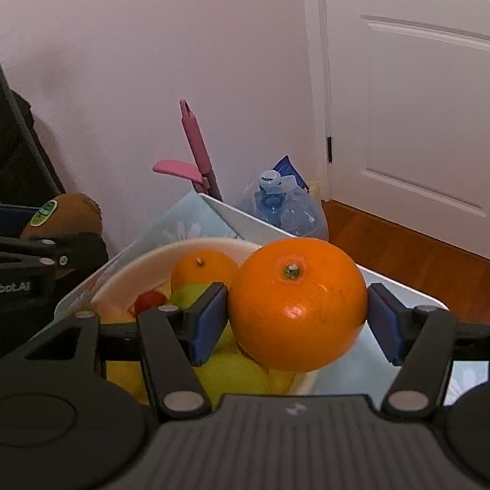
Versus the large orange seen at (296, 304), is the bowl seen at (145, 274) further right or further left in the image? Answer: left
Hey, can you tell me if the large orange seen at (296, 304) is wider than 30 mm? (yes/no) Answer: yes
If the large orange seen at (296, 304) were pushed to the bowl seen at (145, 274), would it move closer to the viewer or farther from the viewer? Answer: farther
